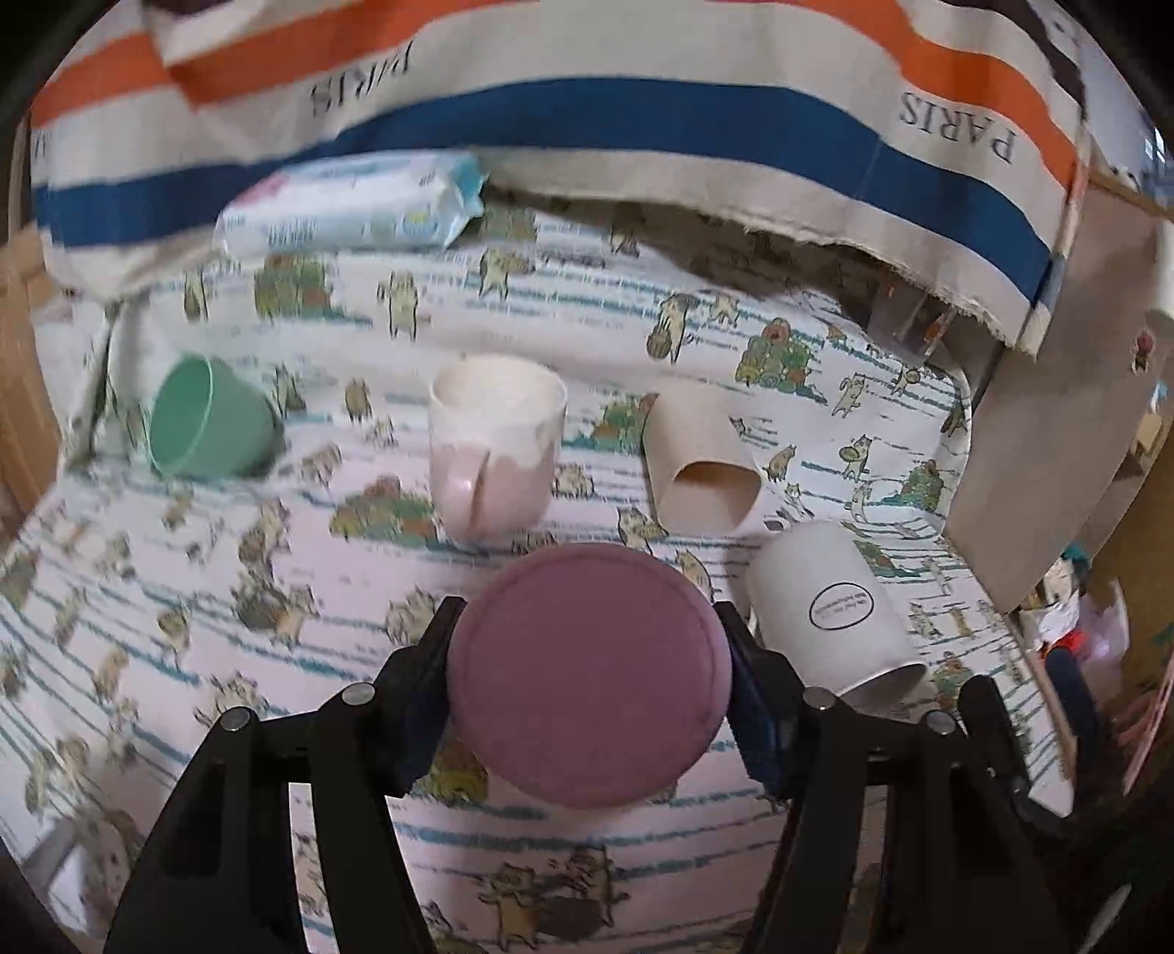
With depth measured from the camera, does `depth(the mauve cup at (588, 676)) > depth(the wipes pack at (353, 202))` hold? No
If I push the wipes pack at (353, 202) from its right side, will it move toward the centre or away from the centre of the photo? Away from the centre
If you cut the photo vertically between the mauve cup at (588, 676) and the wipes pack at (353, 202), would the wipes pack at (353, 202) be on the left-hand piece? Yes
